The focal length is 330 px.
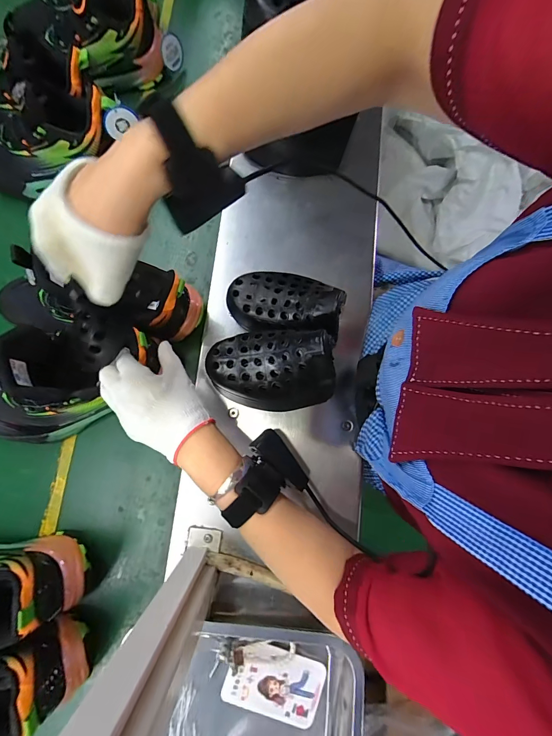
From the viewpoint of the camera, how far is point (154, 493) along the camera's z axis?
0.45 m

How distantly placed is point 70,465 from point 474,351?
0.50m

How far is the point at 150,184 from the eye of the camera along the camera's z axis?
0.22 meters

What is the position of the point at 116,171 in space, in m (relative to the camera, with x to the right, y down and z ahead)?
(-0.105, -0.130, 0.216)

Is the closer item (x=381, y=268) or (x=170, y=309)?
(x=170, y=309)

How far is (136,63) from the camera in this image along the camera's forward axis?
1.763 feet

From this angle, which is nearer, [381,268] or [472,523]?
[472,523]

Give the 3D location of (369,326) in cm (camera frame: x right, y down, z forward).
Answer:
(13.1, -5.8, 46.1)

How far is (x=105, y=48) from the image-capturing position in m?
0.51

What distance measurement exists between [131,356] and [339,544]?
0.939ft

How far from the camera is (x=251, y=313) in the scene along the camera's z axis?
40.6 cm

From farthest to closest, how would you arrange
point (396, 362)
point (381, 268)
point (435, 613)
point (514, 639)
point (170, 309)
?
point (381, 268)
point (170, 309)
point (396, 362)
point (435, 613)
point (514, 639)

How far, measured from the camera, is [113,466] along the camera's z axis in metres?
0.46

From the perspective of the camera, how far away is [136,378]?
12.36 inches

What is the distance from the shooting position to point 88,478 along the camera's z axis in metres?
0.45

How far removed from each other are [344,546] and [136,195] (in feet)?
1.13

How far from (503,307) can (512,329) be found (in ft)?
0.06

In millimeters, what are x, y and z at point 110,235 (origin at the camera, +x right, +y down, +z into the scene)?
(-116, -93, 231)

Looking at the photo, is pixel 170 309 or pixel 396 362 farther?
pixel 170 309

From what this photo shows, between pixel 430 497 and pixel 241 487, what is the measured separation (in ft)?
0.52

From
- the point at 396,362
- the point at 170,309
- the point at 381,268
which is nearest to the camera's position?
the point at 396,362

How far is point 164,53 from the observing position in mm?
557
